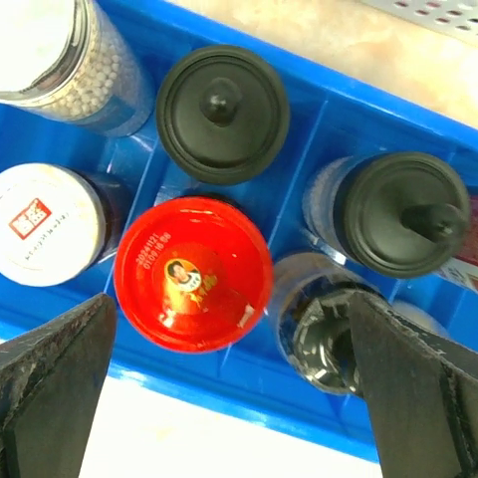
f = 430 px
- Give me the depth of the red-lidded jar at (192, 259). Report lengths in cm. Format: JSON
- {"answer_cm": 17.6}
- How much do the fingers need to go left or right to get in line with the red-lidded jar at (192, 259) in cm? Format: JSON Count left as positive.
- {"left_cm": 1.7}
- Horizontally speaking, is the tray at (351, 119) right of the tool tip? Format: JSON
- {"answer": true}
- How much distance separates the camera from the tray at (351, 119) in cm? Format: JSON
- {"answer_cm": 26.0}
